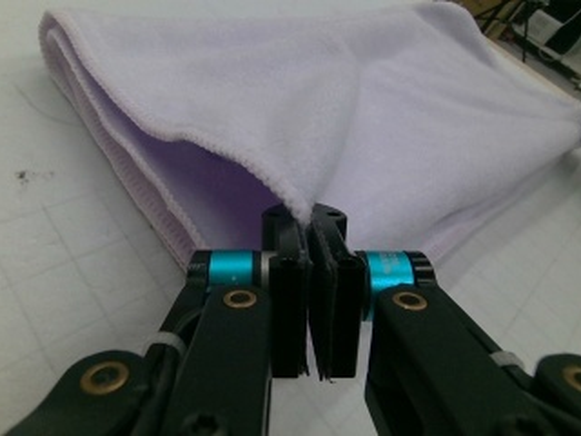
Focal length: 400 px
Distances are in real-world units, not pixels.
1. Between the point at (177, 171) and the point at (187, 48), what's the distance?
Around 9.1 centimeters
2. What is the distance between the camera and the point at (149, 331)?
Around 12.4 centimeters
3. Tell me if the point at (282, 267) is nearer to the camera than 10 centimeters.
Yes
